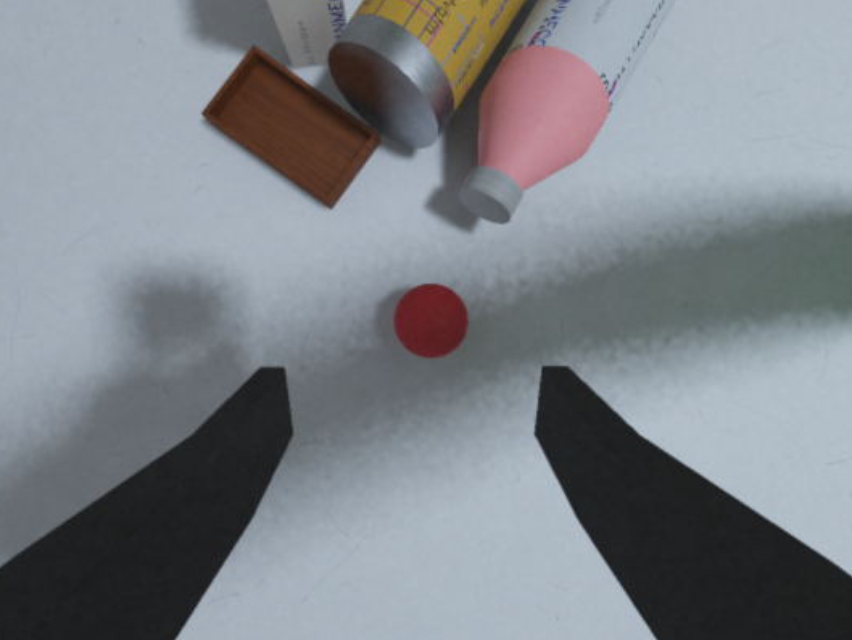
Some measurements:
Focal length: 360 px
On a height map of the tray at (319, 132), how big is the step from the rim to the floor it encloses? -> 0.3 inches
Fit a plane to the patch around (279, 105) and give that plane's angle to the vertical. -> 90 deg
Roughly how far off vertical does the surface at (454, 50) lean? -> 46 deg
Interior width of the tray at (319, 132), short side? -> 1.7 inches
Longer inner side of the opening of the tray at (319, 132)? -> 3.2 inches
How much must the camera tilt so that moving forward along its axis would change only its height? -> 5 deg
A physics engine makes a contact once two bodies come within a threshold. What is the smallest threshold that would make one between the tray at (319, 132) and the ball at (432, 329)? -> 2.6 inches
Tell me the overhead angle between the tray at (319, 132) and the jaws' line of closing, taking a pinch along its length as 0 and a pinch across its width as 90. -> 36 deg
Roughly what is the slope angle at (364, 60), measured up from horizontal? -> 90 deg
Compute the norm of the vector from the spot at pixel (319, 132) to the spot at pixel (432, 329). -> 5.3 inches
